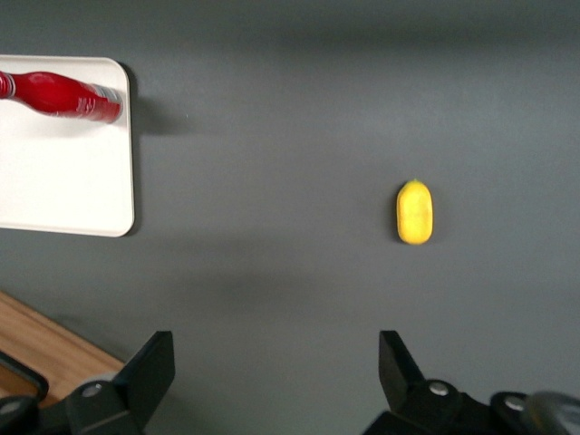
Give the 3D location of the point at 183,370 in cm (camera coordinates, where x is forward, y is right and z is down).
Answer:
(59.6, -19.0, 26.2)

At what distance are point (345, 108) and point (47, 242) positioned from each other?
0.529 m

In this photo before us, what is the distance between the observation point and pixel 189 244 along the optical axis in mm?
549

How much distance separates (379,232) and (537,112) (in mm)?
261

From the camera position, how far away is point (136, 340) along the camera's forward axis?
59.5 centimetres

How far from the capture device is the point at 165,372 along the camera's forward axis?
0.433 feet

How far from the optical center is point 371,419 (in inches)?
22.64

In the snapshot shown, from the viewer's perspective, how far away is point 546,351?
0.520m

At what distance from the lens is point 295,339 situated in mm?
561

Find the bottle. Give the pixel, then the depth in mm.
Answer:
(64, 94), 413 mm

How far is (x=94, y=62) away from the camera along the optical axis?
19.96 inches

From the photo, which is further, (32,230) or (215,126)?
(32,230)

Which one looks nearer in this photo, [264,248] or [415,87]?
[415,87]

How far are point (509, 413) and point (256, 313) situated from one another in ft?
1.636

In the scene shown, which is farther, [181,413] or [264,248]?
[181,413]

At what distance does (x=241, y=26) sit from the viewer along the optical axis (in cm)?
47.8

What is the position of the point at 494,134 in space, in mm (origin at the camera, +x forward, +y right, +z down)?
(469, 271, -113)

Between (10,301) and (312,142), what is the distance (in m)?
0.581
